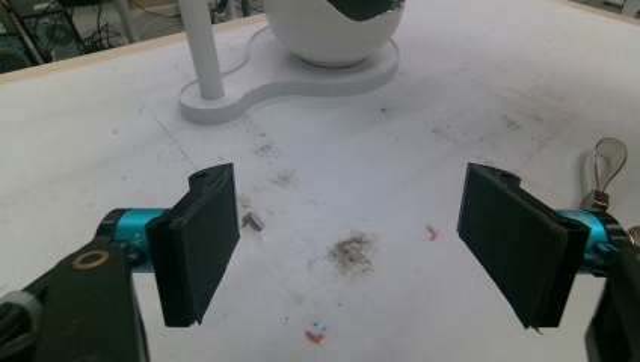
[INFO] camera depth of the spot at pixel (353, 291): 18.5 cm
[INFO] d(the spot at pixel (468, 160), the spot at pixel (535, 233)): 20.5 cm
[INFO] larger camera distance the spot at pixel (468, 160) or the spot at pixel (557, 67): The spot at pixel (557, 67)
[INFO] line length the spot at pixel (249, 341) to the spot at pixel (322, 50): 24.6 cm
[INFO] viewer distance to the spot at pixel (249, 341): 16.4 cm
